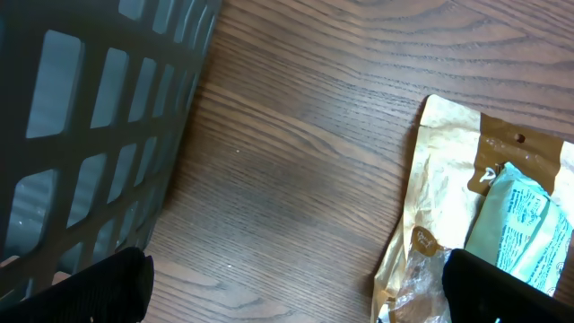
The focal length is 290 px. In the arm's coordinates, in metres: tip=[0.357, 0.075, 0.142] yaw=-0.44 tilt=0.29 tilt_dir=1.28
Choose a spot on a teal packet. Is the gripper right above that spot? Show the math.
Teal packet: pixel (521, 233)
Spot straight below the gripper: (295, 173)
Gap right in the image ≈ 0.154 m
Gap up in the image ≈ -0.028 m
Image right, in the arm's axes = (cos(yaw), sin(yaw)) = (cos(-0.44), sin(-0.44)) = (0.905, -0.426)
Image up, in the arm's axes = (-sin(yaw), cos(yaw)) = (0.426, 0.905)
Move = gap right × image right + gap up × image up = 0.154 × (0.905, -0.426) + (-0.028) × (0.426, 0.905) = (0.127, -0.091) m
Target = tip + move = (0.357, 0.075) + (0.127, -0.091) = (0.484, -0.016) m
Distance to move = √(0.127² + (-0.091)²) = 0.156 m
Lined up (within 0.02 m)? 0.156 ≥ 0.02, so no
